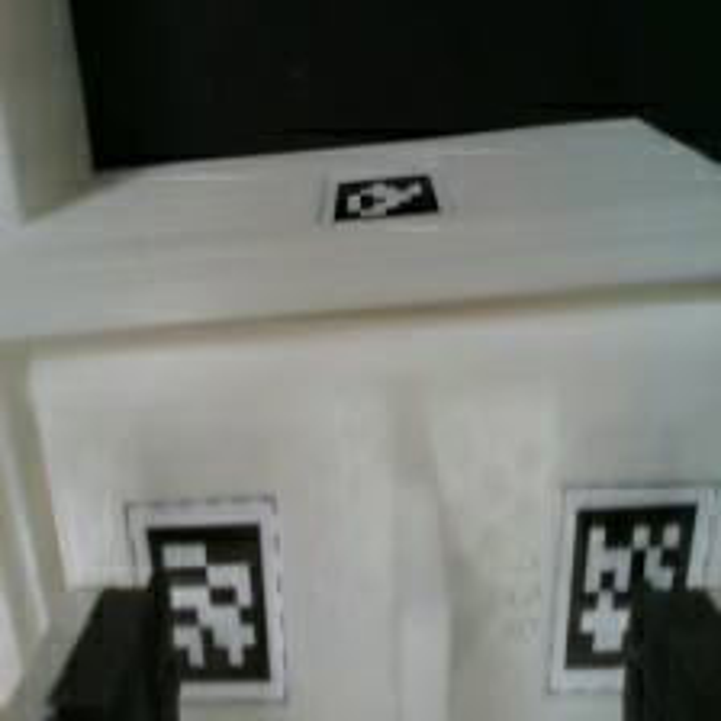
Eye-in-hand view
> When you look at this photo, can you tell me which of the two, the surface at 374,30 or the surface at 690,362, is positioned farther away from the camera that took it?
surface at 374,30
> Estimate depth: the surface at 632,490. (in mm) Leave out the unit.
84
> Which of these is closer to the viewer: the surface at 120,468 or the surface at 40,223?
surface at 120,468
> How far is the surface at 188,37 from me, looking through this camera, in mm? Leave out the unit.
124
> Is the surface at 394,49 at less than 300 millimetres from the camera?
Yep.
> Estimate the true distance between the surface at 374,30 and the surface at 40,223. (in mm) Leave out the unit.
78
> What's the length of the vector from the surface at 690,362 to the surface at 632,490, in mm? Leave out the unit.
15
